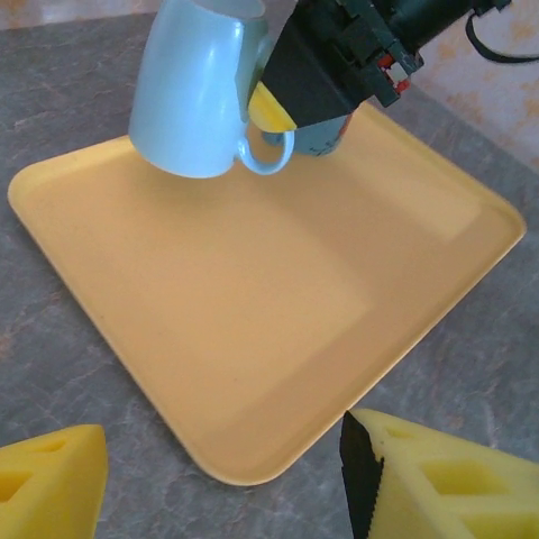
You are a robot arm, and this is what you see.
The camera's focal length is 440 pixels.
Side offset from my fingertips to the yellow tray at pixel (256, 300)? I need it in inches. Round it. right by 1
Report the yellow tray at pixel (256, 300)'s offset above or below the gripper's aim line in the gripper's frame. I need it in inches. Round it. down by 3
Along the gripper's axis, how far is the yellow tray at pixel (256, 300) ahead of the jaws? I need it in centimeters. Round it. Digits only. 20
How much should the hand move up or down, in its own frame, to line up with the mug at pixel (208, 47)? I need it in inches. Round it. up by 3
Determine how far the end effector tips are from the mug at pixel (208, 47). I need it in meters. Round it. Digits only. 0.22
